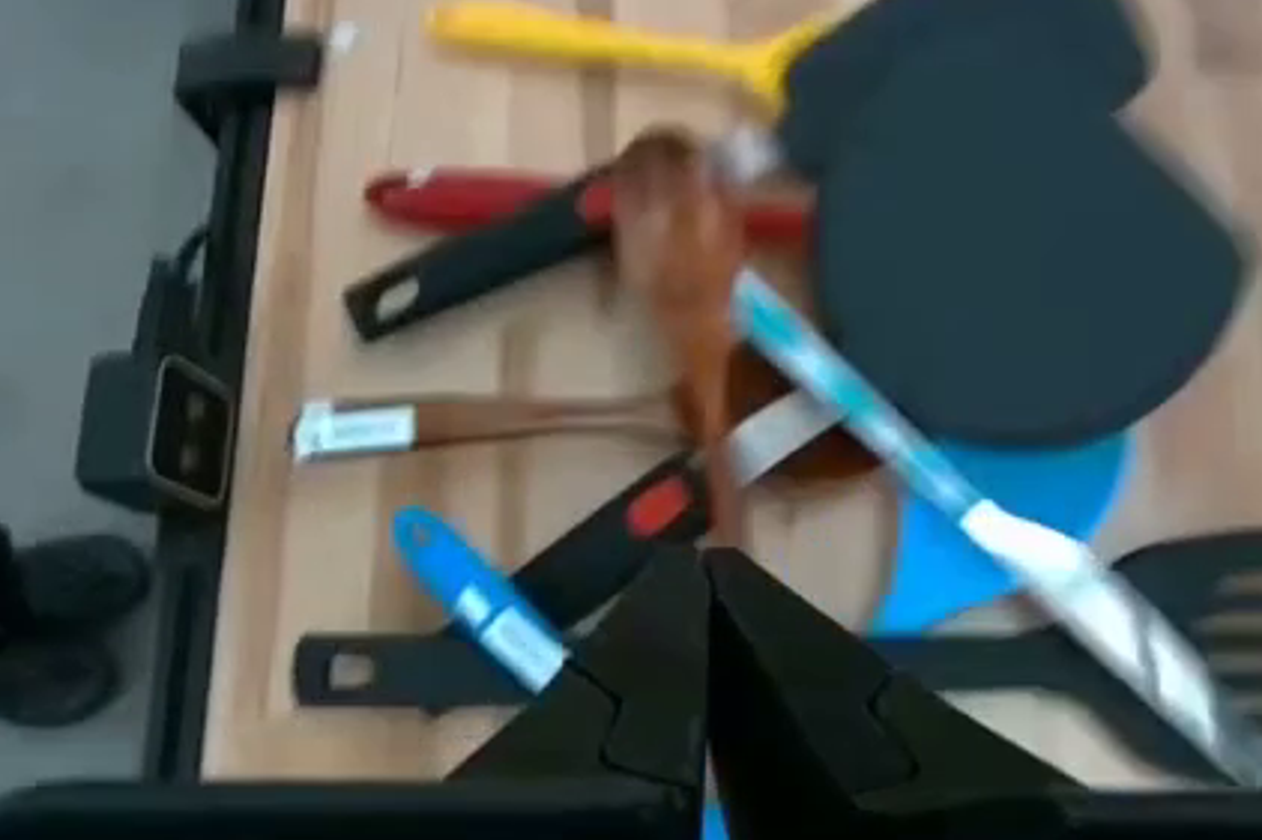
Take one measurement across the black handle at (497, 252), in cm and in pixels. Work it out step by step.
Actual size ≈ 8.9 cm
Edges: (350, 319), (579, 216)
Apparent size = √((579 - 350)² + (319 - 216)²) = 251 px
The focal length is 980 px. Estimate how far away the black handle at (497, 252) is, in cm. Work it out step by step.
Depth = focal length × actual size / apparent size = 980 × 8.9 / 251 = 34.7 cm
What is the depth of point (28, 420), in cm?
133.6
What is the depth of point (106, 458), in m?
0.306
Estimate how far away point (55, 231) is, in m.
1.428
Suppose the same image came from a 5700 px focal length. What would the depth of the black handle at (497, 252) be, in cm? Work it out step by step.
Depth = focal length × actual size / apparent size = 5700 × 8.9 / 251 = 202.1 cm
